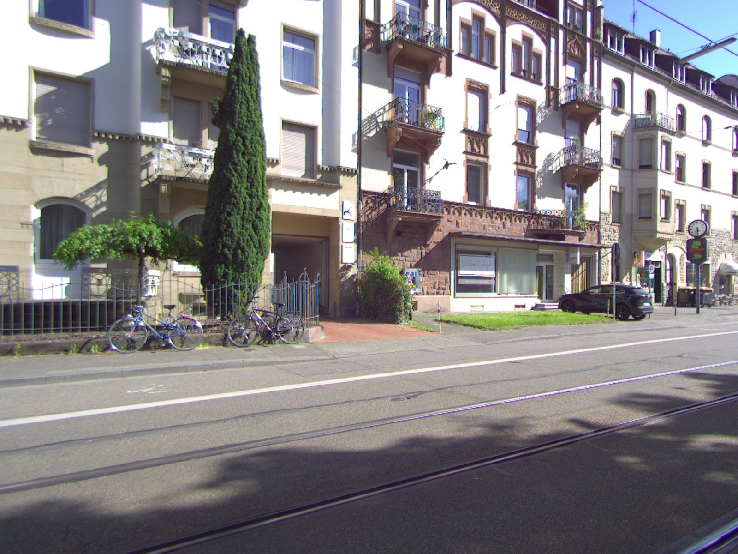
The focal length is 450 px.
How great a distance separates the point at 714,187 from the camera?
34180 millimetres

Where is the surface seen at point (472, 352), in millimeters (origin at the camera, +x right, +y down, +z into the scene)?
(2352, 1640, 10122)

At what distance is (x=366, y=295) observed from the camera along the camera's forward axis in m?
17.7

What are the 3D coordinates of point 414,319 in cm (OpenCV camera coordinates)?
(163, 146, 1602)

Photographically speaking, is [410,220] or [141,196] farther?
[410,220]

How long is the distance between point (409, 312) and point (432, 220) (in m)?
5.00

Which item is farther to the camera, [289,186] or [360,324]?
[289,186]

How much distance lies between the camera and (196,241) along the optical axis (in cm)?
1306

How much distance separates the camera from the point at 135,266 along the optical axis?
12151 mm

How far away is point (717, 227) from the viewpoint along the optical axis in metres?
34.4

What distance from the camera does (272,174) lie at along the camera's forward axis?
664 inches

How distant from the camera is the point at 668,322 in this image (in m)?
18.3

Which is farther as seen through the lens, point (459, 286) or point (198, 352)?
point (459, 286)

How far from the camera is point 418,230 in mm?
20459

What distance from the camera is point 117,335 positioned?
9.61 meters

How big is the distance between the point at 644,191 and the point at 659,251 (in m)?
4.60

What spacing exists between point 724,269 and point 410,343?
35.0 meters

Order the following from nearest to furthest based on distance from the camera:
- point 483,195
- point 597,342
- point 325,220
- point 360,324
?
point 597,342 < point 360,324 < point 325,220 < point 483,195

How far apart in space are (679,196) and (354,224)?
26579 millimetres

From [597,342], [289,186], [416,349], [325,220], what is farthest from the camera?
[325,220]

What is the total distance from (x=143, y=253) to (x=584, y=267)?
23744 mm

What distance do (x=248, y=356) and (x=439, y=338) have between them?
17.9 ft

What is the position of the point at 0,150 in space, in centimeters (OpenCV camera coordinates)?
(-1044, -346, 1368)
